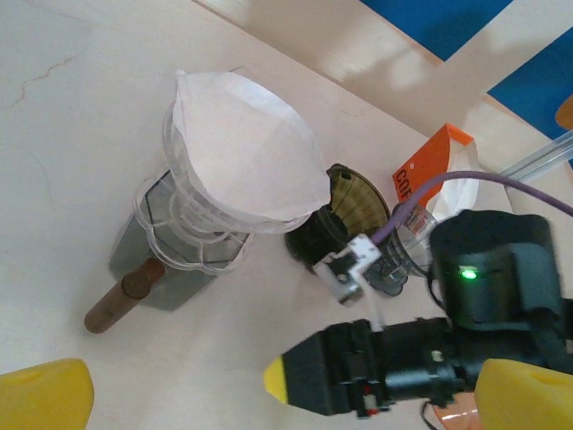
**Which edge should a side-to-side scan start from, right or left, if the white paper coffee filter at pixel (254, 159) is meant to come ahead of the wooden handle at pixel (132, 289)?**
right

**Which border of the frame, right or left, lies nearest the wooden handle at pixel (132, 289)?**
left

